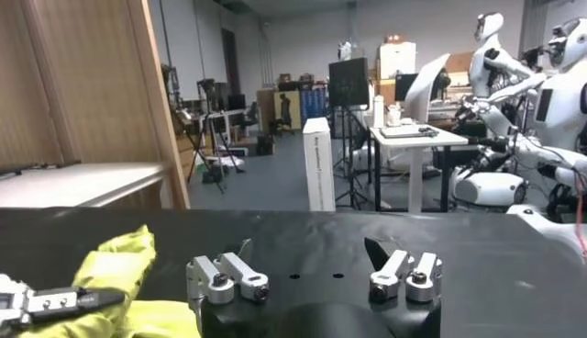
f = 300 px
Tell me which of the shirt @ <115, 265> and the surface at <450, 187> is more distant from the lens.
The surface at <450, 187> is deeper.
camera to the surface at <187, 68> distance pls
The depth is 6.45 m.
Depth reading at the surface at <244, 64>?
7.43 m from the camera.
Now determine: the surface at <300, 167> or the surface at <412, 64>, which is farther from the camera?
The surface at <412, 64>, by depth.
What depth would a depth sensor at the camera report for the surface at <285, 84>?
It's 7.44 m away.
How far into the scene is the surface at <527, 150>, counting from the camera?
Approximately 1.30 m.
